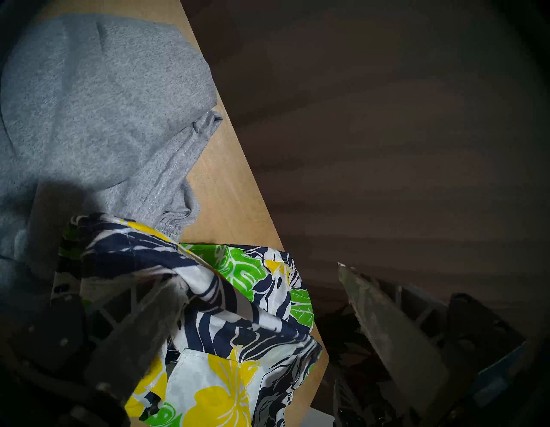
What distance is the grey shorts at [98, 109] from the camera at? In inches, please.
4.2 in
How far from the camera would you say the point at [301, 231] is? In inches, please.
42.5 in
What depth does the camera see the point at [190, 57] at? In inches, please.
6.7 in
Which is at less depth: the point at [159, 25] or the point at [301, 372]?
The point at [159, 25]
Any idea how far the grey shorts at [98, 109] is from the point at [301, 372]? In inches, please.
18.2 in
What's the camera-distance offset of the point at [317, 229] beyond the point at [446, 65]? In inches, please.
22.7 in
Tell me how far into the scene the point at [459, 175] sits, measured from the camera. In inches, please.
22.3 in
